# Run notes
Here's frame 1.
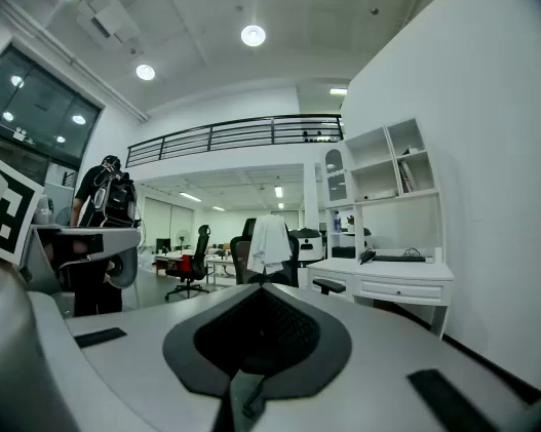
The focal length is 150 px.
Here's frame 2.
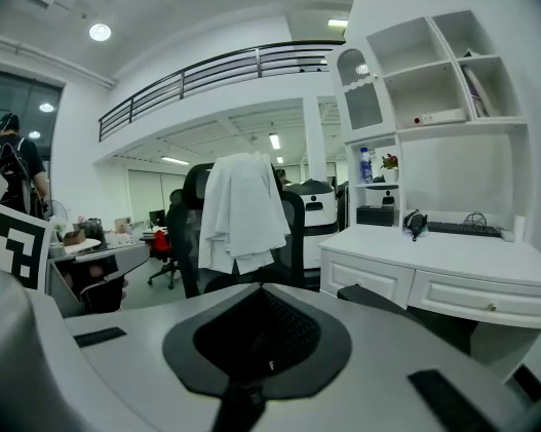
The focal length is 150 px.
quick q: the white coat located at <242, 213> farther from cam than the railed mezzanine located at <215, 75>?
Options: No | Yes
No
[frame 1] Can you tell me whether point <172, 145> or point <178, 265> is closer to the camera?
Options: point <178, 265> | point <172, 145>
point <178, 265>
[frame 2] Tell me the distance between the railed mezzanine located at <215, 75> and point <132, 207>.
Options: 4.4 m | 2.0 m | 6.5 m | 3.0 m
4.4 m
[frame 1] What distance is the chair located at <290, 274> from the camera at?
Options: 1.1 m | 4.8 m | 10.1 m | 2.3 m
1.1 m
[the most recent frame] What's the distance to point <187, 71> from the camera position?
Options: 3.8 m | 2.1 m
2.1 m
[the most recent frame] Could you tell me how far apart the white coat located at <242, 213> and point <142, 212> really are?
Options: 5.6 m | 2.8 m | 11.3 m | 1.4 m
5.6 m
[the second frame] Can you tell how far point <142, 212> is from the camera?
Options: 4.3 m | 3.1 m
4.3 m
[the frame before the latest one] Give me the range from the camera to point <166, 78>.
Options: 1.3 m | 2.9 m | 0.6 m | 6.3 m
2.9 m
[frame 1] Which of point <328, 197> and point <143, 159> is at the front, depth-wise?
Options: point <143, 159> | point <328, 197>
point <328, 197>
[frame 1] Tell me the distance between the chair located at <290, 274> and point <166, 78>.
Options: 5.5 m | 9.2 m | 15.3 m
5.5 m
